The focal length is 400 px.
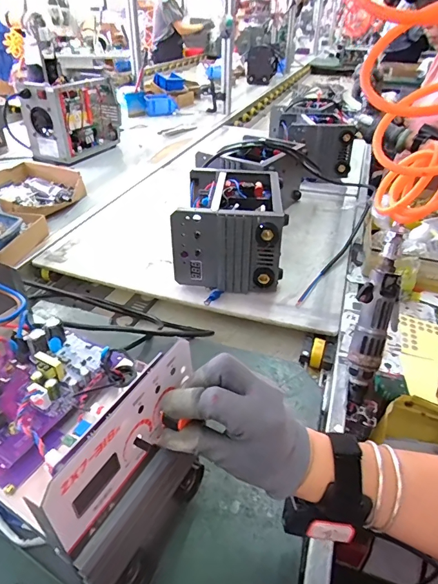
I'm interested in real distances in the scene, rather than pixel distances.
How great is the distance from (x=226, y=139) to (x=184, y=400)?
173.6cm

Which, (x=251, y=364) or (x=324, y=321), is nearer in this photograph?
(x=251, y=364)

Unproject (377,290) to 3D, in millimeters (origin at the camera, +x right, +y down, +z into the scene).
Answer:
(200, -3, 504)

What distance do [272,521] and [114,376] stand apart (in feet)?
0.70

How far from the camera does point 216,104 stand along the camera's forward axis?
185.7cm

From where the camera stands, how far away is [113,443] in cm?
26.7

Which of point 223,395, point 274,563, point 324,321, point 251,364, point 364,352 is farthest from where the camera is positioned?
point 324,321

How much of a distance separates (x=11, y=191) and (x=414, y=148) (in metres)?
1.19

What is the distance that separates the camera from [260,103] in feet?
7.07

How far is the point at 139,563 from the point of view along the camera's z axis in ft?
1.10

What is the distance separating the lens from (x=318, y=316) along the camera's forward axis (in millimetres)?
679

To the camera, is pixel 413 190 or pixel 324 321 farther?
pixel 324 321

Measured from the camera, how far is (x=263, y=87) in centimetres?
258.8

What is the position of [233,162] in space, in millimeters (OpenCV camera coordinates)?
(32, -284, 865)

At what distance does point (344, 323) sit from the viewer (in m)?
0.65

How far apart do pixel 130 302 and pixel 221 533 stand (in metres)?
0.45

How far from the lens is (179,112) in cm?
182.6

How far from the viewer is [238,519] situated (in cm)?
40.8

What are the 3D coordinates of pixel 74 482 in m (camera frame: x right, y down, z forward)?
(-0.087, 0.114, 0.242)

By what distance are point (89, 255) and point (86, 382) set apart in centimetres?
101.0

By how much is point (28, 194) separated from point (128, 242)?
1.324 ft

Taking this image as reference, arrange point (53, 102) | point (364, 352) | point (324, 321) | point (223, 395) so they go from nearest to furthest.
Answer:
point (223, 395) → point (364, 352) → point (324, 321) → point (53, 102)

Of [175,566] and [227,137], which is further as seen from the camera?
[227,137]
